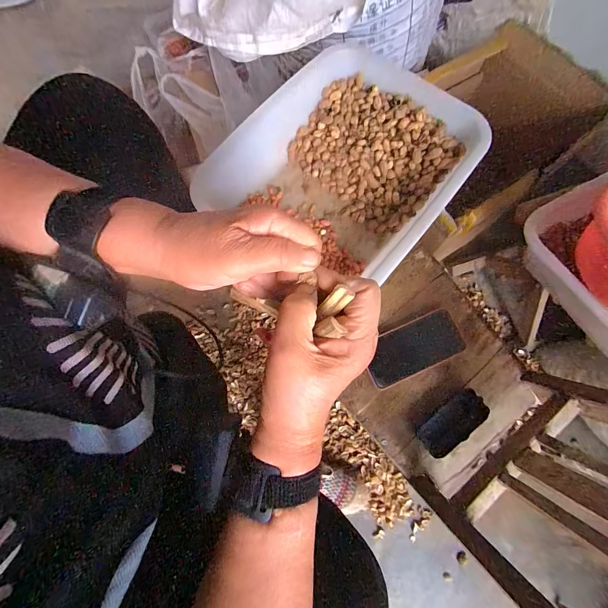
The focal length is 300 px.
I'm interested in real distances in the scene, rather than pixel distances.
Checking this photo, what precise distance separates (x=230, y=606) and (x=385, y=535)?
0.632m

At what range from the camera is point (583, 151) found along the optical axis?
649 mm

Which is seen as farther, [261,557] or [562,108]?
[562,108]

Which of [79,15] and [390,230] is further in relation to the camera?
[79,15]

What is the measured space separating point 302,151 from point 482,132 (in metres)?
0.273

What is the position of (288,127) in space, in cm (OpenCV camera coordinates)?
(-2.6, -29.3, 50.4)

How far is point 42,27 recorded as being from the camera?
1222 millimetres

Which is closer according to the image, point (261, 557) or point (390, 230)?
point (261, 557)

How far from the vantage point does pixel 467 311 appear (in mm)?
512

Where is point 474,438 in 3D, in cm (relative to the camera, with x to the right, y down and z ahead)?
(26.8, 21.2, 47.8)

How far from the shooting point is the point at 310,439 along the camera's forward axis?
0.212m

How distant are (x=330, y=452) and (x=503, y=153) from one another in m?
0.853

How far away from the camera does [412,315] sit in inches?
20.05

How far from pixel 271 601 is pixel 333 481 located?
1.681 feet

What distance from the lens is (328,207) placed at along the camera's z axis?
1.660 ft

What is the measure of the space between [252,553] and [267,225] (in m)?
0.217

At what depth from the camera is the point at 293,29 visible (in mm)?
503

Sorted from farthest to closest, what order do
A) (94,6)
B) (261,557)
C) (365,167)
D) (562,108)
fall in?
(94,6), (562,108), (365,167), (261,557)

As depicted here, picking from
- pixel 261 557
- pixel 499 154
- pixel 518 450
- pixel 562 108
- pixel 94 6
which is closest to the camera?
pixel 261 557

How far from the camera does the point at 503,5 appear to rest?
0.645m

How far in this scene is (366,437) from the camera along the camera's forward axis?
2.388 ft

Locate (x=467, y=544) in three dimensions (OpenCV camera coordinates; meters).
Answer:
(0.187, 0.275, 0.345)

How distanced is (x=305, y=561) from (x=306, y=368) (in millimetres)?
136
